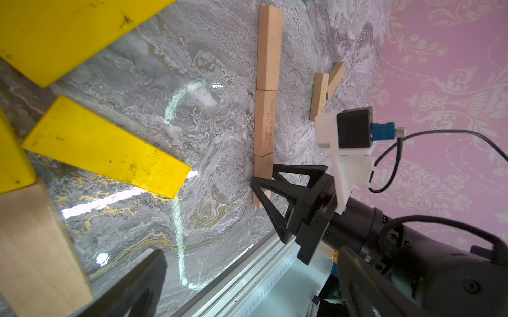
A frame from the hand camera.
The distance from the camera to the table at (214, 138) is 7.3 inches.
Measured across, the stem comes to 1.1 inches.
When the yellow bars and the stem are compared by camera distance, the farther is the stem.
